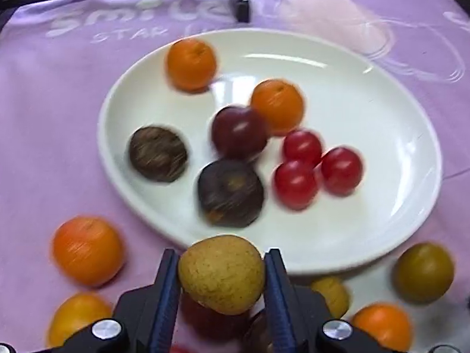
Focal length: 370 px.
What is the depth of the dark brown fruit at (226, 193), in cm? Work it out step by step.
Physical size ~ 4.0 cm
Endpoints: (197, 193), (264, 193)
Apparent size = 264 - 197 = 67 px
Distance from the camera = focal length * physical size / apparent size = 370 * 4.0 / 67 = 22.1 cm
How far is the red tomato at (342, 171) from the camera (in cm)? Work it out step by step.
Physical size ~ 3.2 cm
Endpoints: (342, 147), (342, 195)
Apparent size = 195 - 147 = 48 px
Distance from the camera = focal length * physical size / apparent size = 370 * 3.2 / 48 = 24.7 cm
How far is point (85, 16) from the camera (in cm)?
42.2
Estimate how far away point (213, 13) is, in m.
0.436
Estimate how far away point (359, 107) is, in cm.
31.1
